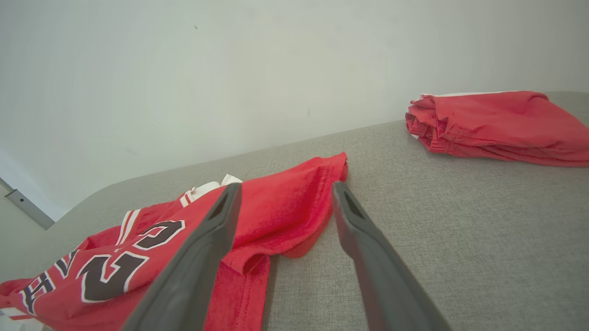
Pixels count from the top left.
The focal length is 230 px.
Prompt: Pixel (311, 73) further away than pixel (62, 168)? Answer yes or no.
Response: No

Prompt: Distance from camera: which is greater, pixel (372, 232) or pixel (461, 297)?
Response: Pixel (461, 297)

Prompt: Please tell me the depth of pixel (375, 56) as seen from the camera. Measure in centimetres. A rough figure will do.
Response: Approx. 44 cm

